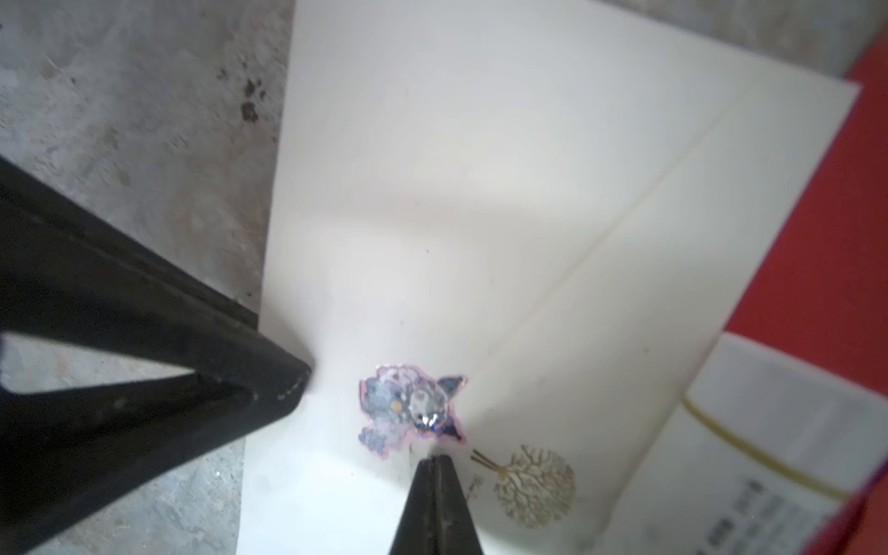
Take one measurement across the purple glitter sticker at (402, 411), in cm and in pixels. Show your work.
Physical size ~ 2.9 cm
Opposite edges: (361, 411), (453, 412)
Apparent size = sqrt((453 - 361)**2 + (412 - 411)**2) = 92 px
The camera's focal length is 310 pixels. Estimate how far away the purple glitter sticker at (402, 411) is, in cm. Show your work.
Distance = focal length * physical size / apparent size = 310 * 2.9 / 92 = 9.8 cm
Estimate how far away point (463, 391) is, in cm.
8.9
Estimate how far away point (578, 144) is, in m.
0.072
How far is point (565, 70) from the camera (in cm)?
7.0
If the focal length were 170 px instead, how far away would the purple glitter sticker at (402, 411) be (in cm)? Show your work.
Distance = focal length * physical size / apparent size = 170 * 2.9 / 92 = 5.4 cm
